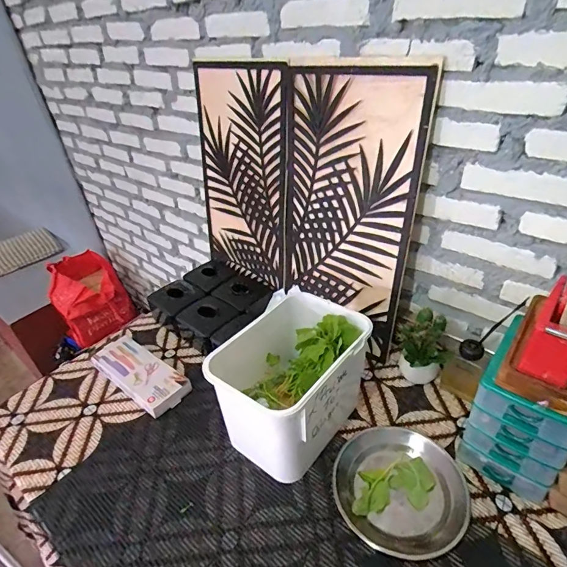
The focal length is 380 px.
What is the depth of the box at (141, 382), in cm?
88.0
